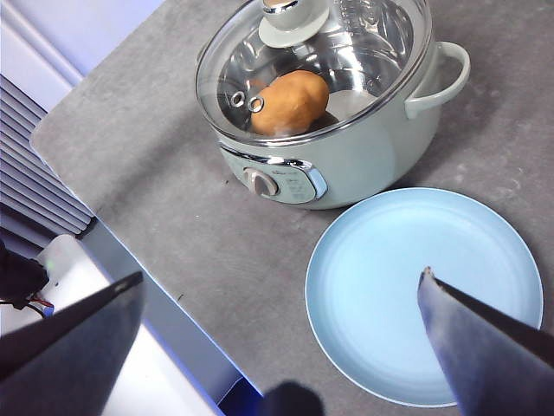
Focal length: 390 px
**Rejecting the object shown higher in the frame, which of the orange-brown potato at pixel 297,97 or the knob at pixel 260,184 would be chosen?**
The knob

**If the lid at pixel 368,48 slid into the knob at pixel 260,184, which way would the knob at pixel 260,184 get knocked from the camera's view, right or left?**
Left

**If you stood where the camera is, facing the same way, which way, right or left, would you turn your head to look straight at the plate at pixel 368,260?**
Right

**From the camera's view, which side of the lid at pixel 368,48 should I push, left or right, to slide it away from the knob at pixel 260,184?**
Left

